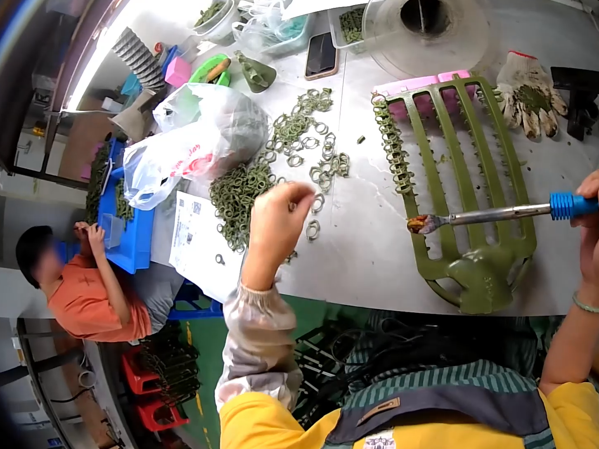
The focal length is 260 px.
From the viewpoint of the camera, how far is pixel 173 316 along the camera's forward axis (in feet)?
3.934

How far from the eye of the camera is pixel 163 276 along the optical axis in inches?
40.69

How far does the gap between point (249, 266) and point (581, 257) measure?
1.324 ft

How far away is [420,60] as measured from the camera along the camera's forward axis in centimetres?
37.6

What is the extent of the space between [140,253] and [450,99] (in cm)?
92.1

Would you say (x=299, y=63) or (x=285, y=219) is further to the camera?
(x=299, y=63)

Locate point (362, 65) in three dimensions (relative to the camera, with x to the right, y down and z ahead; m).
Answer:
(0.117, -0.334, 0.446)

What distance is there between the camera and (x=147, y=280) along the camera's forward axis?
3.295ft

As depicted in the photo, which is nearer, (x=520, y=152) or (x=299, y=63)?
(x=520, y=152)

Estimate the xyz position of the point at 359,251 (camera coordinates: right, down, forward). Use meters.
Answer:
(0.099, 0.044, 0.410)

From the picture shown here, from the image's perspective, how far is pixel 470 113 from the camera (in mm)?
274

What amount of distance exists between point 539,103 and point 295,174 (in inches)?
19.43

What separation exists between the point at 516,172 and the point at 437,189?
121 millimetres

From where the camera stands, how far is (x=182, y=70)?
778 millimetres

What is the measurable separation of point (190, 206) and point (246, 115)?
29.8 centimetres

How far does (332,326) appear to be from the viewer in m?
1.108

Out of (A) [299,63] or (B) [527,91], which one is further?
(A) [299,63]

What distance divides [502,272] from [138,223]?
915 mm

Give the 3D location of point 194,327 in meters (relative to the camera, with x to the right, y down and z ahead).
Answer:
(-0.882, 0.804, 1.805)

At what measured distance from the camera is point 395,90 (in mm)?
336

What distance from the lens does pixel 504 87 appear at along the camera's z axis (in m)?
0.291
